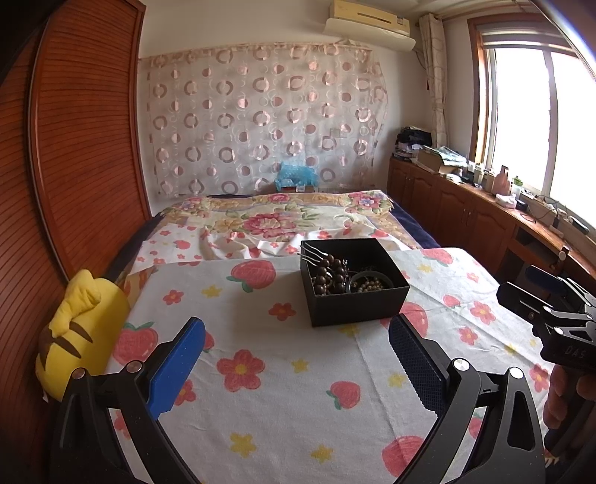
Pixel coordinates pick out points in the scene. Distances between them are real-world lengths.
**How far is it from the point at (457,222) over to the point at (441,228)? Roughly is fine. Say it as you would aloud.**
eighteen centimetres

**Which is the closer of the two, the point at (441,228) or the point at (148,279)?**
the point at (148,279)

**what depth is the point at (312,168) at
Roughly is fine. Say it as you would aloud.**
two hundred three centimetres

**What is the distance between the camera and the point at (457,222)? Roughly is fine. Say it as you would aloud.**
one hundred thirty-two centimetres

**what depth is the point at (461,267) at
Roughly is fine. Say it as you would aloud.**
thirty-nine centimetres

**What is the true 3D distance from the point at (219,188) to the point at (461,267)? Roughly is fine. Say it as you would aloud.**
two hundred five centimetres

